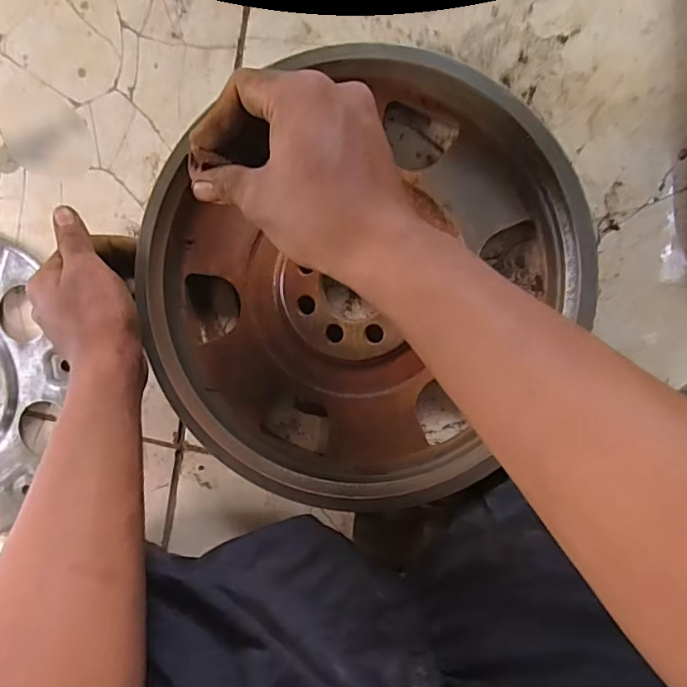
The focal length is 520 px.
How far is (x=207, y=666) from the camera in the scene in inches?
11.50

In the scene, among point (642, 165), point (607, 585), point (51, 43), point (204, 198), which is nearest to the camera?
point (607, 585)

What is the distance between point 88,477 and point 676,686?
28.8cm

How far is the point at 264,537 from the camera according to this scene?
0.337m

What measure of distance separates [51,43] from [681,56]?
1.561 ft

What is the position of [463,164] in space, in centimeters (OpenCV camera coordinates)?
(8.4, -12.6, 36.3)

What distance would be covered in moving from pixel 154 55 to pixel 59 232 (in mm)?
164

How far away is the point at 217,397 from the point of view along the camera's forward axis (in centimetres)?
39.9

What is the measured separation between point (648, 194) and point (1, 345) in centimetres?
52.1

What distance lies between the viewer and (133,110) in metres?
0.420

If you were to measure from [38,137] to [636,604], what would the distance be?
0.509 metres

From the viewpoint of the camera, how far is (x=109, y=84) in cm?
42.2

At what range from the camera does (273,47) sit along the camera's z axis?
397 mm

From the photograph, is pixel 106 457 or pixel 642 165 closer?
pixel 106 457

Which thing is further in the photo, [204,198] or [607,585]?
[204,198]

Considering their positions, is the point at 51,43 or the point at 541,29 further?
the point at 51,43

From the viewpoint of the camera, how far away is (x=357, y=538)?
38.4 cm

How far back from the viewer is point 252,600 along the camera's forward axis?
308mm

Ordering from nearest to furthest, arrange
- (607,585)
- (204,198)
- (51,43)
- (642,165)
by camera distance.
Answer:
(607,585), (204,198), (642,165), (51,43)

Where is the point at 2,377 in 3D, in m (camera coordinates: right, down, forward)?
(-0.292, 0.029, 0.443)

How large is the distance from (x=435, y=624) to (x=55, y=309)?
1.044ft

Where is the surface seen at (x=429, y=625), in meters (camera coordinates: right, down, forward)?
(0.053, 0.175, 0.322)

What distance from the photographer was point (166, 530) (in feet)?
1.438
